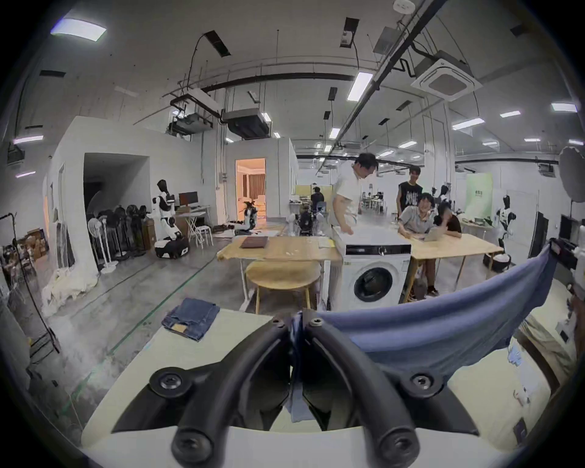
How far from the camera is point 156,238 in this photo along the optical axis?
363.8cm

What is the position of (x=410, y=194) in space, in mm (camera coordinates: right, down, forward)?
(1924, -655, 2380)

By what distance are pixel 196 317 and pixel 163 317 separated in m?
1.212

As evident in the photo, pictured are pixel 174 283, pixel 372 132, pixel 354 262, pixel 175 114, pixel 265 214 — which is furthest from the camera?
pixel 372 132

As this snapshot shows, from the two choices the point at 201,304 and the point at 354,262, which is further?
the point at 354,262

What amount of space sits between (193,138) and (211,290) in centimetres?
545.8

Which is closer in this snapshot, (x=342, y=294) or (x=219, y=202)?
(x=342, y=294)

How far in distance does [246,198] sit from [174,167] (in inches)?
119.34

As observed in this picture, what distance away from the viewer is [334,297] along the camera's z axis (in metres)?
1.483

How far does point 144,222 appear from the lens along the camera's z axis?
3243 mm

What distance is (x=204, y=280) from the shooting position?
7.336ft

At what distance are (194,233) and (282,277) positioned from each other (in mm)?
3145

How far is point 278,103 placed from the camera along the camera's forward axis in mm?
6075

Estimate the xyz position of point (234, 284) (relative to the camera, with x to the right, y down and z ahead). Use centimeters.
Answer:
(-78.2, 67.1, 218.4)

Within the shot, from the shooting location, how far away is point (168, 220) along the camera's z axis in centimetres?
284.3

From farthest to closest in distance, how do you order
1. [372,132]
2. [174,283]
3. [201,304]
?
[372,132] > [174,283] > [201,304]

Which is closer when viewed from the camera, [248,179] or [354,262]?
[354,262]

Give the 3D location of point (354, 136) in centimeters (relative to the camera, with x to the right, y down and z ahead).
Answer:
(332.9, -530.7, 808.6)

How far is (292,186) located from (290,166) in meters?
0.781

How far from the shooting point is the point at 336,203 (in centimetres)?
162.9

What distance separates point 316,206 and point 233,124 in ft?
12.041

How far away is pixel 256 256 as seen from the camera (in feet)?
4.274

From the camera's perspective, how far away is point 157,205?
101.80 inches
